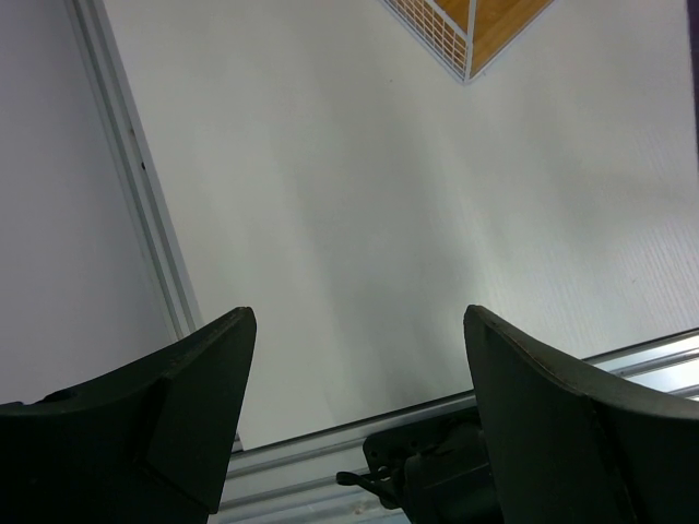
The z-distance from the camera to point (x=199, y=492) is 4 inches.
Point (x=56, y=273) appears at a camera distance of 15 inches.
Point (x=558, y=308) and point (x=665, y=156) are 6 inches apart.
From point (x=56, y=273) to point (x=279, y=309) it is 8 inches.
